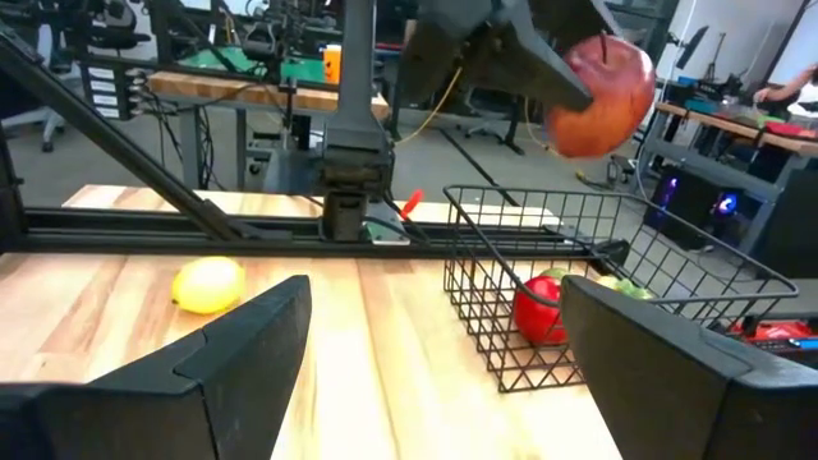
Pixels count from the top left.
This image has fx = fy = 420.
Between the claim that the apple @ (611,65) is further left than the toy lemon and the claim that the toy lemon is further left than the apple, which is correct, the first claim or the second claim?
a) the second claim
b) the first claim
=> a
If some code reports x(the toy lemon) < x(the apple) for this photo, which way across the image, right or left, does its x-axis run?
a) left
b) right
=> b
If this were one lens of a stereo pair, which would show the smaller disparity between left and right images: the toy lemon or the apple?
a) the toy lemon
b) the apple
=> a
